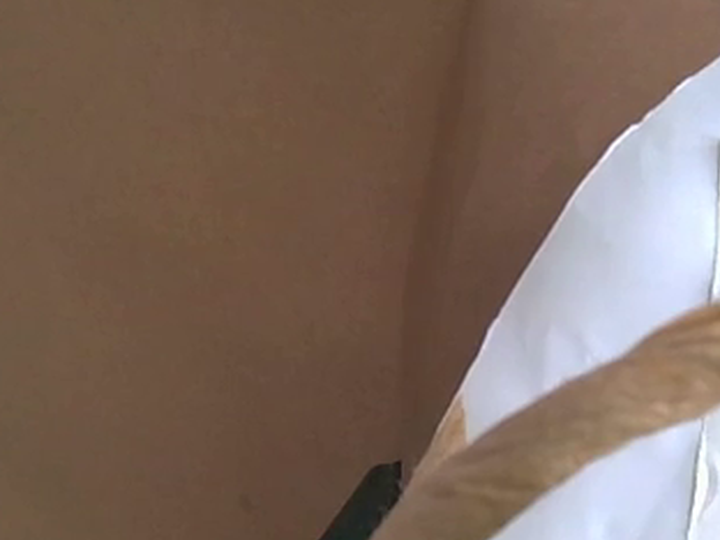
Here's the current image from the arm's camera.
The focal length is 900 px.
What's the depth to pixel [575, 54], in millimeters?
129 millimeters.
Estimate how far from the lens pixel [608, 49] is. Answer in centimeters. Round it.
Estimated at 13 centimeters.
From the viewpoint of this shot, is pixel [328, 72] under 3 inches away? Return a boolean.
False
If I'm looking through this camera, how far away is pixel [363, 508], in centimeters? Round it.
About 12 centimeters.
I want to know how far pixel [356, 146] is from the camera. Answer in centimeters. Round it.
I'd estimate 15 centimeters.
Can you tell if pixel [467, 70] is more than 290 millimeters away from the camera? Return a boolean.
False
